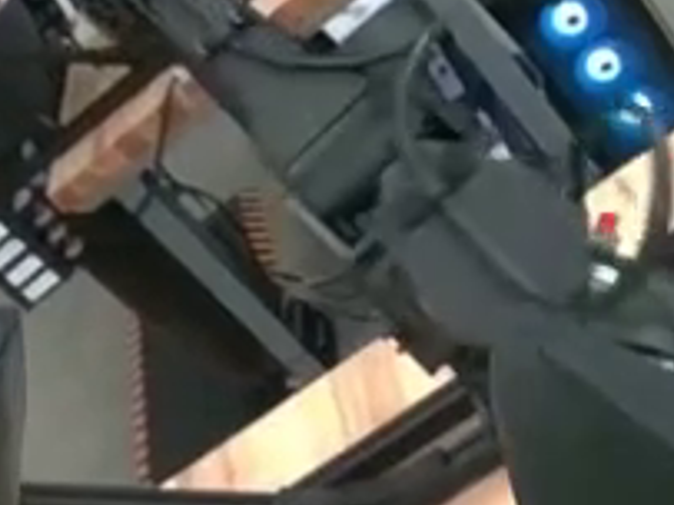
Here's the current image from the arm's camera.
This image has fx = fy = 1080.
**Could you tell me how far apart the spot at <187, 98> and the spot at <463, 8> really are, in m?**
Around 0.483 m, point to point.

**Of the spot at <187, 98> and the spot at <642, 277>, which has the smaller depth?**
The spot at <642, 277> is the nearer one.

**depth check: the spot at <107, 463> vs the spot at <539, 237>, which is farther**
The more distant is the spot at <107, 463>.

